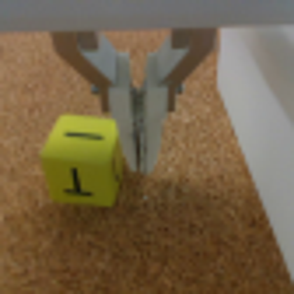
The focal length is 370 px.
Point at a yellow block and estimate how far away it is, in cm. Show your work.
Position in the image: (82, 155)
Endpoints: (82, 117), (82, 201)
Apparent size = 201 - 117 = 84 px
Real size ≈ 4.3 cm
Depth = focal length * real size / apparent size = 370 * 4.3 / 84 = 18.9 cm
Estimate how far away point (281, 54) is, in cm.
12.5
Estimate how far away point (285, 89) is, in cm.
12.2
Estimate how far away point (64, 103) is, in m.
0.265
